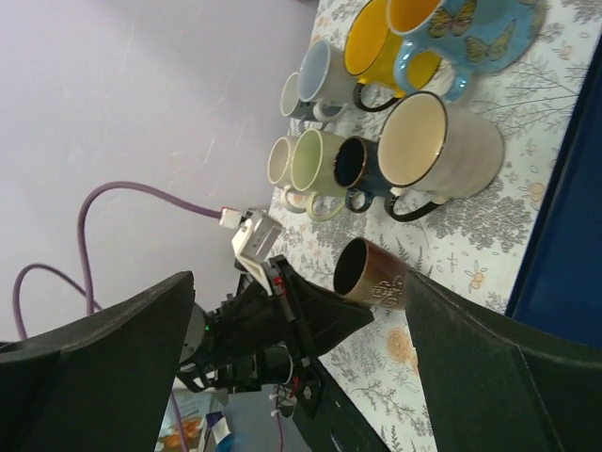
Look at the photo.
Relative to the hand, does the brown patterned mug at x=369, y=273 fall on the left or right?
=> right
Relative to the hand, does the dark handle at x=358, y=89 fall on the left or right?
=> right
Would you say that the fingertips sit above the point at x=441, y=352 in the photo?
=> yes
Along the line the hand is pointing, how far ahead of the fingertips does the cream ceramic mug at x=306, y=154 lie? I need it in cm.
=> 35.0 cm
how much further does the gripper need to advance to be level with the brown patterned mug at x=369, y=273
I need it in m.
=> 0.124 m
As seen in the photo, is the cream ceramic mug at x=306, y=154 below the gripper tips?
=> no
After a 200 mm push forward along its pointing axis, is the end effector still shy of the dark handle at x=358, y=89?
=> yes
